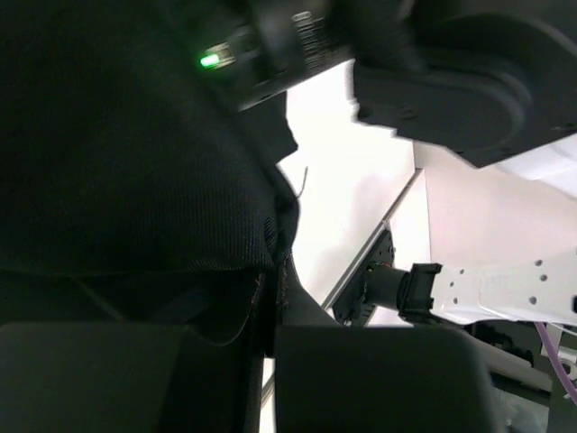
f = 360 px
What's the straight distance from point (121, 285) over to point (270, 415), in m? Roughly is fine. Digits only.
0.09
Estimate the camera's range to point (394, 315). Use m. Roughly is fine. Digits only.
0.71
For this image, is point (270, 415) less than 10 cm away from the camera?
yes
